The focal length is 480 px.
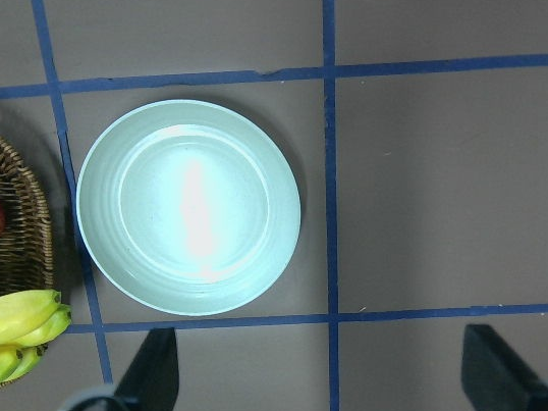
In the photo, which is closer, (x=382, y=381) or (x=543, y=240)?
(x=543, y=240)

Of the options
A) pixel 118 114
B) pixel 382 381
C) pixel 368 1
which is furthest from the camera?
pixel 382 381

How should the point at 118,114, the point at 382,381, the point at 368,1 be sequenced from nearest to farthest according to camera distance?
the point at 368,1 < the point at 118,114 < the point at 382,381

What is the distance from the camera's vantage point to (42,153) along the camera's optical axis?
433 millimetres

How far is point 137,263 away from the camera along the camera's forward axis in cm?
44.7

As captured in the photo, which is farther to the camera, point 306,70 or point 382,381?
point 382,381

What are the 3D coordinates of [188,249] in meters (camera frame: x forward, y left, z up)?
(0.446, 0.079, -0.041)

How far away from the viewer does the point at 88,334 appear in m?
0.485

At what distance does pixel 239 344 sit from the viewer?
0.483 metres

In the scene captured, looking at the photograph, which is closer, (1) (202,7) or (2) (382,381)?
(1) (202,7)

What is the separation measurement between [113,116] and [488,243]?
363 mm

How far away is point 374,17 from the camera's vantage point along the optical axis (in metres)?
0.395

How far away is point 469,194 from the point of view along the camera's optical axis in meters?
0.434

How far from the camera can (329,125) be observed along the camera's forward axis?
42.0 centimetres

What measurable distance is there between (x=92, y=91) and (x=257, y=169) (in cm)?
15.7

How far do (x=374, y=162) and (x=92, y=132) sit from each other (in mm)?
252

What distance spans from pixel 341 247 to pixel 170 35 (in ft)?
0.789

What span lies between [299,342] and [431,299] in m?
0.138

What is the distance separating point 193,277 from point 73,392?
196mm

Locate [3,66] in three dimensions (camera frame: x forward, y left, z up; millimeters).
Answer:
(414, 230, 118)

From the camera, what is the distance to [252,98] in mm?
415

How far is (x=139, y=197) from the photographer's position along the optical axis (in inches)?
17.06

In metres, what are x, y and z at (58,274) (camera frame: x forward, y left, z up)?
(0.467, 0.210, -0.068)
